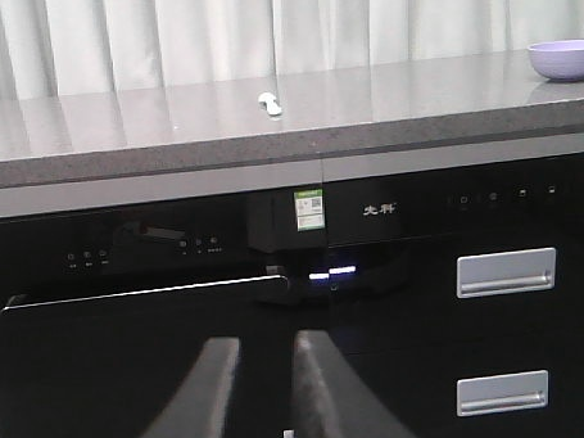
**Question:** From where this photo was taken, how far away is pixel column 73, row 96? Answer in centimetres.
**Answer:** Approximately 149.3cm.

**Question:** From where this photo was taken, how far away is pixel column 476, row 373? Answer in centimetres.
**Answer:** Approximately 115.1cm.

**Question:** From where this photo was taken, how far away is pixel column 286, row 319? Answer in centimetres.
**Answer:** Approximately 107.2cm.

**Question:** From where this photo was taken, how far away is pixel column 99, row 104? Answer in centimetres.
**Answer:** Approximately 135.1cm.

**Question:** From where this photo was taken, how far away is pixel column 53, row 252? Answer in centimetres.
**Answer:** Approximately 98.4cm.

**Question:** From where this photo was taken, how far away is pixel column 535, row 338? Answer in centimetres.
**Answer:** Approximately 113.8cm.

